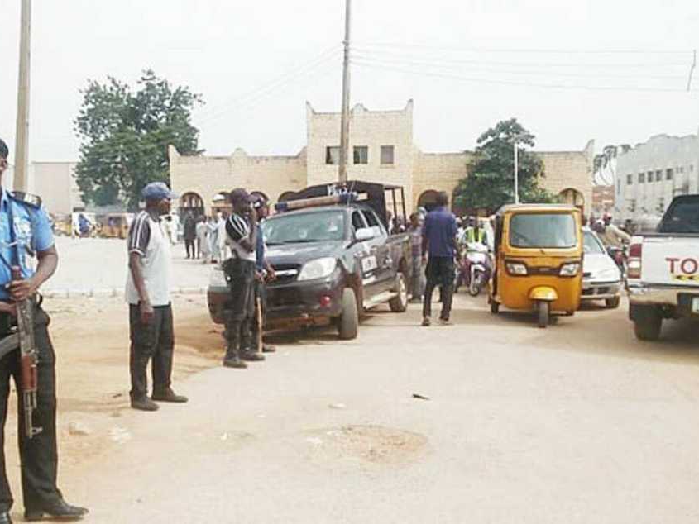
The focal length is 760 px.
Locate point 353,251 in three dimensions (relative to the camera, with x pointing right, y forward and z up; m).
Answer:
(0.06, 10.30, 0.14)

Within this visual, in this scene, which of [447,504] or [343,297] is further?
[343,297]

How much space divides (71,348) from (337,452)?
538cm

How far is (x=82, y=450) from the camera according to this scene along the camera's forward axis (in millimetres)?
5278

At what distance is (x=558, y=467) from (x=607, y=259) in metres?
9.39

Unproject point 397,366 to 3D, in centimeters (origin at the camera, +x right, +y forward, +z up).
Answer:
(52, 820, -113)

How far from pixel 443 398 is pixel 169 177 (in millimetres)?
51859

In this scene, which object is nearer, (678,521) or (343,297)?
(678,521)

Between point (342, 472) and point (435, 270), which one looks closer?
point (342, 472)

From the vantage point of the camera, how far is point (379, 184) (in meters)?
16.0

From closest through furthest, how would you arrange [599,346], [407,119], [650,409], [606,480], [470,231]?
[606,480] → [650,409] → [599,346] → [470,231] → [407,119]

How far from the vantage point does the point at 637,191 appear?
61777mm

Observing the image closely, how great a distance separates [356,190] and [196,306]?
3.93 metres

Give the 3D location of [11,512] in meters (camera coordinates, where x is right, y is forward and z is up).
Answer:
(-1.87, 4.20, -1.39)

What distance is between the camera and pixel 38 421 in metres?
4.07

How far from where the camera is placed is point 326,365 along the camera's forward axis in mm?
8319

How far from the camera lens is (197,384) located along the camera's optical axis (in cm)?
740

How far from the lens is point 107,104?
62.5 metres

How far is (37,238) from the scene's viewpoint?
162 inches

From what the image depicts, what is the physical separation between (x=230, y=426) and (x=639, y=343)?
19.9 feet

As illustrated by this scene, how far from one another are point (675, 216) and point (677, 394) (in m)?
3.92

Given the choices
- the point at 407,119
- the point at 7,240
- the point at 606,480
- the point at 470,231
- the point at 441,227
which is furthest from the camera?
the point at 407,119

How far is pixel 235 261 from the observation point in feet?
26.4
